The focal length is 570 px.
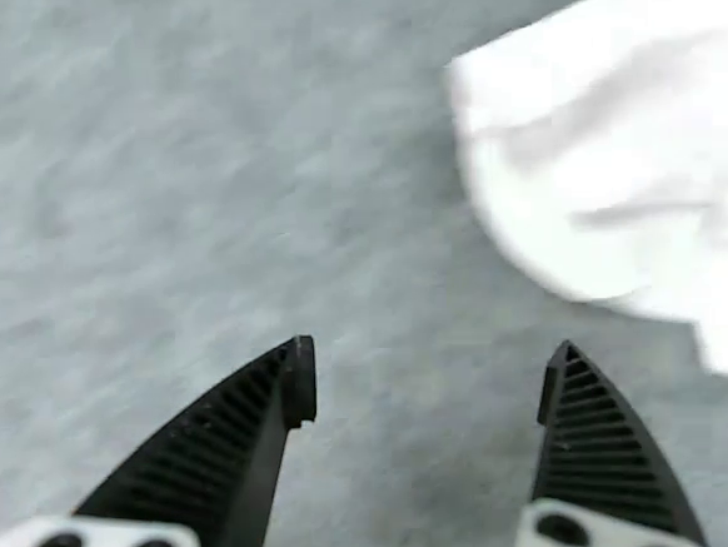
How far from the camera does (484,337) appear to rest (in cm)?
21.8

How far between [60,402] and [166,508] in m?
0.15

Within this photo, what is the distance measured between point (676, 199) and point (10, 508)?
26.9 cm

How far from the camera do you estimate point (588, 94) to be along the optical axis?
193mm

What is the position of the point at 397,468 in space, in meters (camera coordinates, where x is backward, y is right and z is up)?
(-0.224, 0.013, -0.076)

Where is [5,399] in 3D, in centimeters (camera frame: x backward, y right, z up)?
(-20.3, -13.0, -4.6)

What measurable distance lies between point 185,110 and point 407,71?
0.251 ft

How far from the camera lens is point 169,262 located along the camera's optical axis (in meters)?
0.20

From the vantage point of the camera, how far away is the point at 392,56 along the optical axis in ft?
0.63

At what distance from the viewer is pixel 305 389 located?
0.12 meters

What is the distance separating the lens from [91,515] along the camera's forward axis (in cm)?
7.8

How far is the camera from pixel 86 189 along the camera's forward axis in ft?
0.62

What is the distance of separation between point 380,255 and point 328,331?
0.03 metres

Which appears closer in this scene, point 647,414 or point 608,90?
point 608,90

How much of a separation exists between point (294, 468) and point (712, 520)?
178 mm

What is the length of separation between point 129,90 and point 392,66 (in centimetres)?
8.9

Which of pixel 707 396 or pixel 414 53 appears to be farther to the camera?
pixel 707 396

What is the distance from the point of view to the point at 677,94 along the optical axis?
0.20 m

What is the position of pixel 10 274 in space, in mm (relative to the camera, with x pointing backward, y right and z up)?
(-194, -123, 0)

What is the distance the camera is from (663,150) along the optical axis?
0.657ft

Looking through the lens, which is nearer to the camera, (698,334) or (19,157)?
(19,157)
